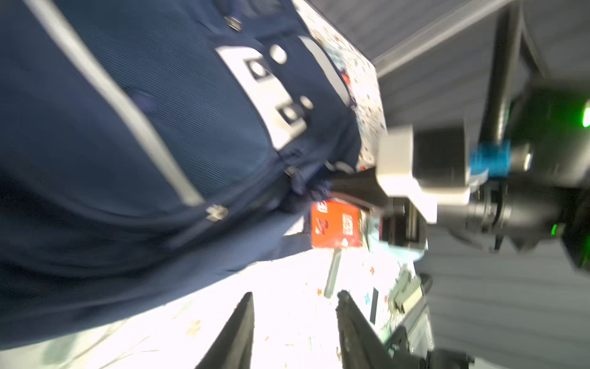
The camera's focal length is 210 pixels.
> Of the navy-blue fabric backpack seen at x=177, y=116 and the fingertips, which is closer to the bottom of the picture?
the fingertips
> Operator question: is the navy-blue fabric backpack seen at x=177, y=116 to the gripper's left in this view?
yes
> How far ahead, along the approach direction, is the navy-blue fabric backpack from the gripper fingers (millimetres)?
97 mm
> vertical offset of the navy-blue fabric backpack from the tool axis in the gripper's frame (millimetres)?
61 mm up
